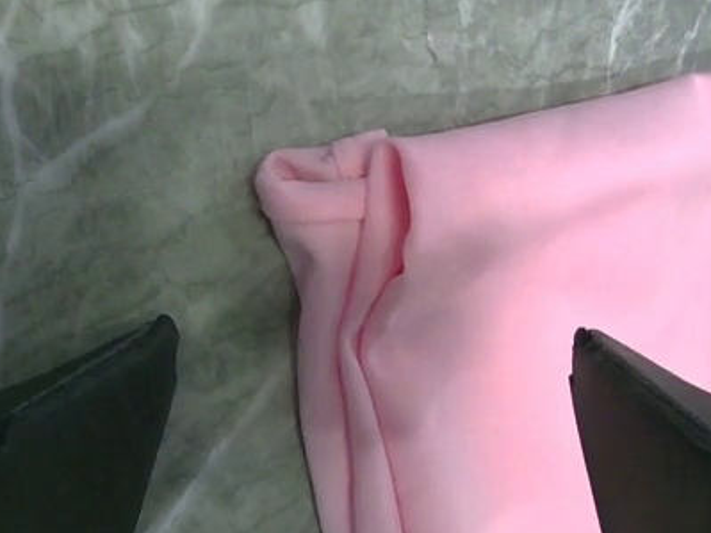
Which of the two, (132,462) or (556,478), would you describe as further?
(556,478)

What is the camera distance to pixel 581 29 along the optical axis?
0.766 ft

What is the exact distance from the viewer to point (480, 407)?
19.0 centimetres

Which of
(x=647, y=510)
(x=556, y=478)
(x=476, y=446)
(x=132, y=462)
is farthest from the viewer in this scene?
(x=556, y=478)

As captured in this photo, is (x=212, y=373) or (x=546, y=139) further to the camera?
(x=546, y=139)

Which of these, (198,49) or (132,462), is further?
(198,49)

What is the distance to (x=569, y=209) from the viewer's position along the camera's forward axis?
20.0 cm

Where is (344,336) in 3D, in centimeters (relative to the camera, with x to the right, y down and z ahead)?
(-0.2, 1.7, 17.0)

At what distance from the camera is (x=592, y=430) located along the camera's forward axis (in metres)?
0.131

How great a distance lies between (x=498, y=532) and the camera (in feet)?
0.650

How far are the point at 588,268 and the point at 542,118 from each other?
4.8cm

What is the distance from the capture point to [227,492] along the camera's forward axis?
170mm

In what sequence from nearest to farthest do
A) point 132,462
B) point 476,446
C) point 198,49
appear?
1. point 132,462
2. point 198,49
3. point 476,446

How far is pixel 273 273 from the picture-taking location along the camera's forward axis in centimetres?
17.1

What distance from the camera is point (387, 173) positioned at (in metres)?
0.167

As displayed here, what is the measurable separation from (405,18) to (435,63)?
0.051 ft

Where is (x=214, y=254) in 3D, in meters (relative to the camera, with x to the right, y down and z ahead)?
(-0.032, -0.003, 0.161)

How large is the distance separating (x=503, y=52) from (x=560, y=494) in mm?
138

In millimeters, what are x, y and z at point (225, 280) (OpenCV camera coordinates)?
(-30, 3, 163)

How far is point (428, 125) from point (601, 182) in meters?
0.057

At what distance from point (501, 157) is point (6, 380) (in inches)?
4.97

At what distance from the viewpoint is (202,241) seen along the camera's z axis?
15.9 centimetres

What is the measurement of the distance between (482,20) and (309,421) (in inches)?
4.94
